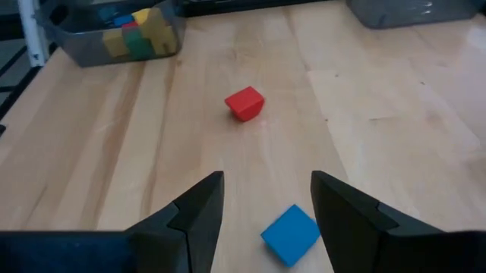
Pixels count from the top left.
How far is the blue block at (291,235) from the tool's pointing line, up or down, in the wrist camera image?
down by 7.7 cm
From the wrist camera, does the blue block at (291,235) show up left or right of the gripper?
right
Which direction and how far sideways to align the fingertips with the red block at (245,101)?
left by 0.9 cm
Is the gripper going to be short of the red block at (245,101) even after moving 23 cm in the direction it points?
no
